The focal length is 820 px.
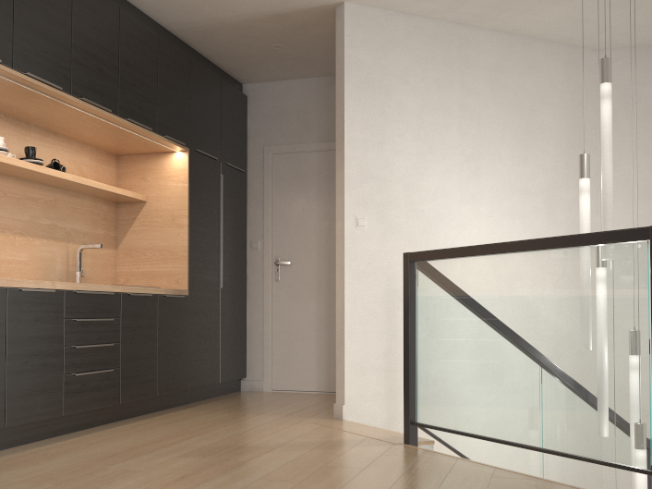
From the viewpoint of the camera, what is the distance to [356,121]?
539 centimetres

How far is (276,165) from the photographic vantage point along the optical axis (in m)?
7.15

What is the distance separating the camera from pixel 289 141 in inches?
281

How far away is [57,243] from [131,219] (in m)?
0.83

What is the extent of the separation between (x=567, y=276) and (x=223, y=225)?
3.74 metres

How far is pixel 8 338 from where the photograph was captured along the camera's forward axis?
3.93m

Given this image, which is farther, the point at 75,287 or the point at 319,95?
the point at 319,95

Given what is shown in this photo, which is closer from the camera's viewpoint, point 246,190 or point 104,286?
point 104,286

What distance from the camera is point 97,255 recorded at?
586 centimetres

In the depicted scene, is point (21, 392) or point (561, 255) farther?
point (21, 392)

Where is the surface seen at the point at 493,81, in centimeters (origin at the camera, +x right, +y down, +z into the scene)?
(119, -115, 599)

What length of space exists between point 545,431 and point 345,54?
2894mm

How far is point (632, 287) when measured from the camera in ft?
10.3

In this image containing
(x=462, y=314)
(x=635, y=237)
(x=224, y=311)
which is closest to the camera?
(x=635, y=237)

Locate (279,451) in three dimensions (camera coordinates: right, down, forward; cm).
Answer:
(-23, 102, 399)

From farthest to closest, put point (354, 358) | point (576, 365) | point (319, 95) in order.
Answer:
point (319, 95) → point (354, 358) → point (576, 365)

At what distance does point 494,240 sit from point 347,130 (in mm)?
1379

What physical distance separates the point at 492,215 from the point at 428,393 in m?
2.09

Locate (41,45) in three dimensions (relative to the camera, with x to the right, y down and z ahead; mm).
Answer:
(-1503, -1048, 4280)

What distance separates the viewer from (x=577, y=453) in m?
3.31

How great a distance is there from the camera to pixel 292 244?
7.06m

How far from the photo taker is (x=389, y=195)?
5.48 meters

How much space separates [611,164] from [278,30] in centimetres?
256
